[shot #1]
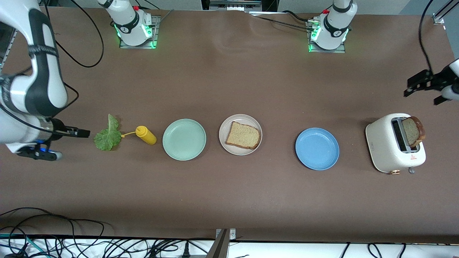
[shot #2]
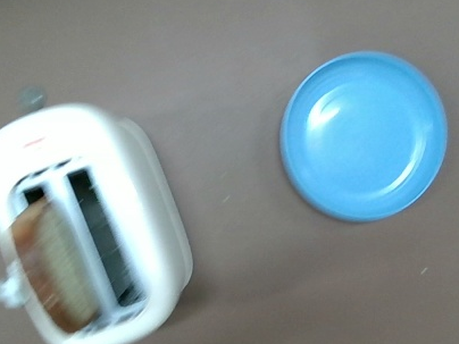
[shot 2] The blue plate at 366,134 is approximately 8.0 inches in width.
